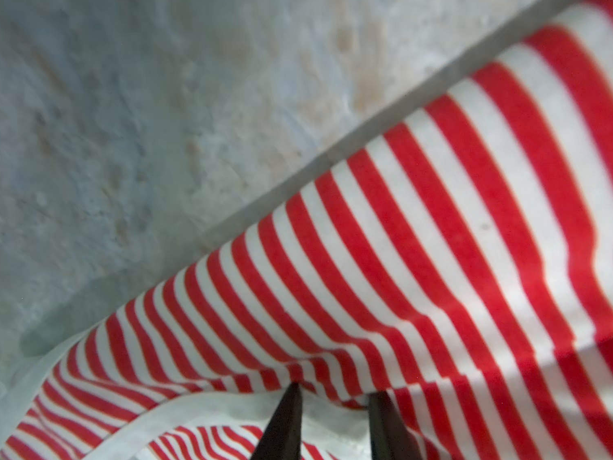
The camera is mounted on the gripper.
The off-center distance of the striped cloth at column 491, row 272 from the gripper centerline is 0.04 m to the right.
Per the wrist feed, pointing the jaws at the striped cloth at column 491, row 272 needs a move up.
